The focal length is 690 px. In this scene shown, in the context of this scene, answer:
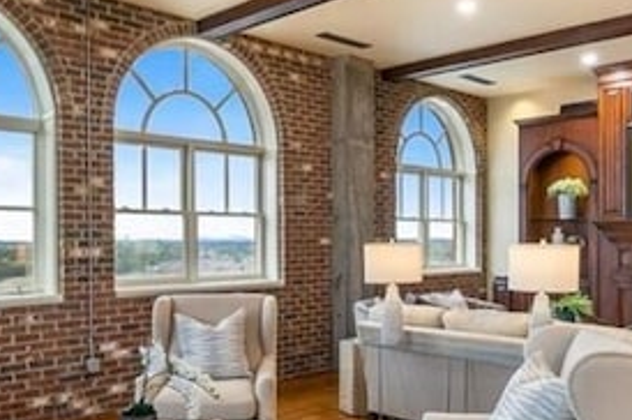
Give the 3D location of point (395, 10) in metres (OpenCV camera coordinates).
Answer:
(0.62, -1.53, 5.58)

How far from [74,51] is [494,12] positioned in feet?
10.5

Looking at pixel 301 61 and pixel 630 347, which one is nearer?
pixel 630 347

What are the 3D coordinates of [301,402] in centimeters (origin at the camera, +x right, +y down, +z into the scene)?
(-12, 151, 528)

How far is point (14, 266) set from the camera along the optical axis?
4.76m

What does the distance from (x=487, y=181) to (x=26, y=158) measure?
5.92 m

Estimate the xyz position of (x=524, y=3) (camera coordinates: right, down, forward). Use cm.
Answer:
(157, -153, 541)

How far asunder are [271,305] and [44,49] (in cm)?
238

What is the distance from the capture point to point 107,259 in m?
5.07

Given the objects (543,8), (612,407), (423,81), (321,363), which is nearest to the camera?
(612,407)

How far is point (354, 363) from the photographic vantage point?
4.85 metres

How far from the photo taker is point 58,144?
4831 millimetres

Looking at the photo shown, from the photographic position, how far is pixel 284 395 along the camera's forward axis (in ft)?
18.2

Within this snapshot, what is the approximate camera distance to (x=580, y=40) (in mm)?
5983

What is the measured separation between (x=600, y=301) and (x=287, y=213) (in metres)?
3.43

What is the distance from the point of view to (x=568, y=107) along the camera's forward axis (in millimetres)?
7812

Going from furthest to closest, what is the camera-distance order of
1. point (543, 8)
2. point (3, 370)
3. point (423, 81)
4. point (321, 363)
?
point (423, 81) > point (321, 363) > point (543, 8) > point (3, 370)

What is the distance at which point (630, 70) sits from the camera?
7001 mm

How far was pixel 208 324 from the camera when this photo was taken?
417cm

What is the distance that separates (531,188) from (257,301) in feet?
16.4

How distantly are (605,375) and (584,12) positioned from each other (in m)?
4.24

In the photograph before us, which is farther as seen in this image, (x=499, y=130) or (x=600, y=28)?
(x=499, y=130)

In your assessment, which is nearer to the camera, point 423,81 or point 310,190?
point 310,190
